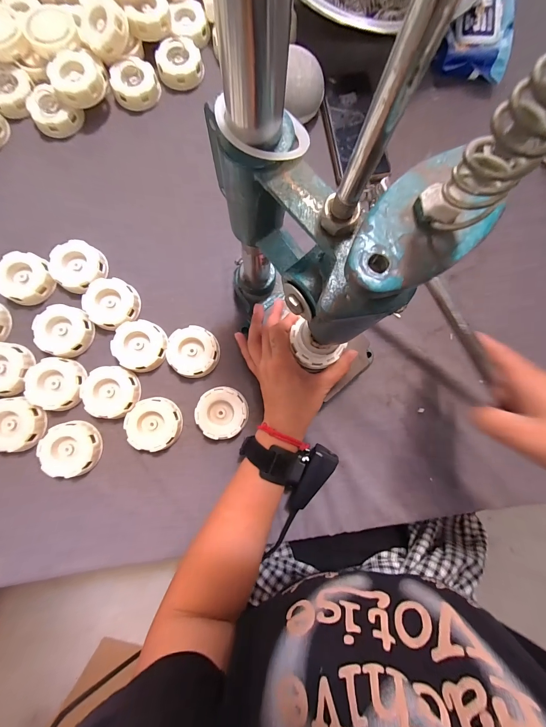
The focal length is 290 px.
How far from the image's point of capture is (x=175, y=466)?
0.352 metres

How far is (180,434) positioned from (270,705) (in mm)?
247

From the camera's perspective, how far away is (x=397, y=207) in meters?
0.102

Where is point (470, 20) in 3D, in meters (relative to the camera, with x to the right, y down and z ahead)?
(0.288, -0.502, 0.421)

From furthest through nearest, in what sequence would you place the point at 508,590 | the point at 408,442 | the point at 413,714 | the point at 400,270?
the point at 508,590 → the point at 408,442 → the point at 413,714 → the point at 400,270

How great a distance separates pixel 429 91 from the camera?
437 mm

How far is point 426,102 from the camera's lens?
441 millimetres

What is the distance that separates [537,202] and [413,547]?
0.521 meters

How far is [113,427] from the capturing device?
35.3cm

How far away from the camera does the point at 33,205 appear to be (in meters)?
0.376

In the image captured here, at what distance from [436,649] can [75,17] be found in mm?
770

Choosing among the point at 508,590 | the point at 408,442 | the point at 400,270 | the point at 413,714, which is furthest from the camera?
the point at 508,590

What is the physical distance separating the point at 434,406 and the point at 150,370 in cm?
36.4

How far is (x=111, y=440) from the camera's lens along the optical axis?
35.3 cm

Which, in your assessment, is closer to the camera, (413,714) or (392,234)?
(392,234)

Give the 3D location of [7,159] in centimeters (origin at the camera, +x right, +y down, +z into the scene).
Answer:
(-36.3, -28.0, 39.5)

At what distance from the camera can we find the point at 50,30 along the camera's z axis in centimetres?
37.5

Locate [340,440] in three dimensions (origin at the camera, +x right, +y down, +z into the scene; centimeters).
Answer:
(8.5, 9.8, 36.3)

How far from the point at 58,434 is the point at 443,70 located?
2.335ft

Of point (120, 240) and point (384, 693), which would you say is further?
point (120, 240)

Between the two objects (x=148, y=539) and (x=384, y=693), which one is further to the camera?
(x=148, y=539)

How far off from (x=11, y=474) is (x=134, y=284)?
0.274 metres

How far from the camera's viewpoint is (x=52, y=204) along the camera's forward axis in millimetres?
380
